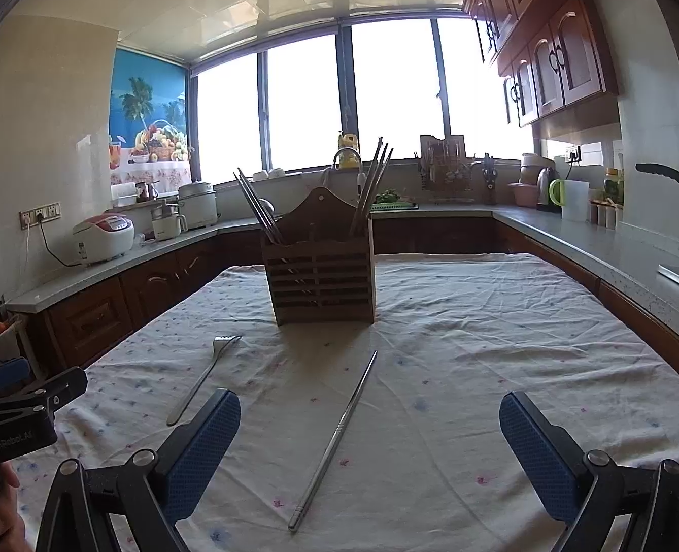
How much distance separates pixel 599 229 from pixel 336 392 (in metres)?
1.013

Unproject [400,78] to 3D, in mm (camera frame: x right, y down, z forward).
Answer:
(391, -1395, 1856)

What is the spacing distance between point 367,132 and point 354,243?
188.5 centimetres

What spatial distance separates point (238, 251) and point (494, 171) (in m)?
1.472

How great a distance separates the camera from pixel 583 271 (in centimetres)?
48.4

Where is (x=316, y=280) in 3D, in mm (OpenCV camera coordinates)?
(-30, 5, 416)

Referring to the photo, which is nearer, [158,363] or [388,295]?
[158,363]

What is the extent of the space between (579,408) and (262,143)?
8.021 ft

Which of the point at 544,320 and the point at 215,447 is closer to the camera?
the point at 215,447

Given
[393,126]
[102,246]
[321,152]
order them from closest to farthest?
[102,246], [393,126], [321,152]

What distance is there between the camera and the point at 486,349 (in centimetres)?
31.1

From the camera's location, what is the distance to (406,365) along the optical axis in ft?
1.011

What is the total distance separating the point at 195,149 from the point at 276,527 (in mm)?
2744

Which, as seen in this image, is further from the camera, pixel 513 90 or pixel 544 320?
pixel 513 90

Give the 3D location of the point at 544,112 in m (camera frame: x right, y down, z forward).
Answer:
(0.895, -0.770, 1.049)

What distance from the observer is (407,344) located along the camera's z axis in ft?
1.133

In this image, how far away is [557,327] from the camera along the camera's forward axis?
0.326 metres

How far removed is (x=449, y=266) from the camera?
63.4 cm

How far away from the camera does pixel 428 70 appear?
1.787 m

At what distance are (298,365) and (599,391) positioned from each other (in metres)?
0.313

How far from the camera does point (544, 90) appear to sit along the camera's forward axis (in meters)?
0.996

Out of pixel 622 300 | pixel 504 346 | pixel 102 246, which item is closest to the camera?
pixel 504 346

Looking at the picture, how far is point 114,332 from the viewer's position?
0.956 m
